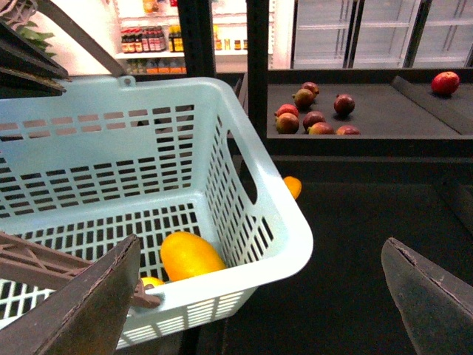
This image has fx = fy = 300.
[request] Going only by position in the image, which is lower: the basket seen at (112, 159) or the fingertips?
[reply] The fingertips
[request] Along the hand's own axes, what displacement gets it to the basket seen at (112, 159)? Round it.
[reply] Left 0.18 meters, down 0.11 meters, forward 0.29 meters
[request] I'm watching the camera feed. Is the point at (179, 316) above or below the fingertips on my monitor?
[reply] Below
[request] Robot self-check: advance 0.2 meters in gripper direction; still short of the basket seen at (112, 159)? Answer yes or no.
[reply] Yes
